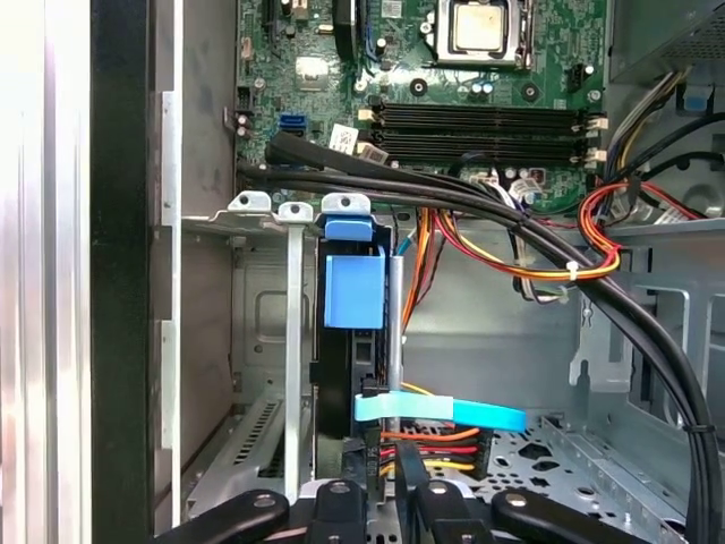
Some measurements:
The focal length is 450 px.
does the camera sit more than 40 centimetres from the disk at pixel (351, 341)
(Y/N)

N

So how far away from us is the spot at pixel (557, 19) in this picture, in centimeters? Tell me briefly.

Estimated at 29.8 centimetres.

distance camera the spot at pixel (292, 200)
In centimeters, please. Tell me briefly.

Somewhere near 30.1 centimetres.

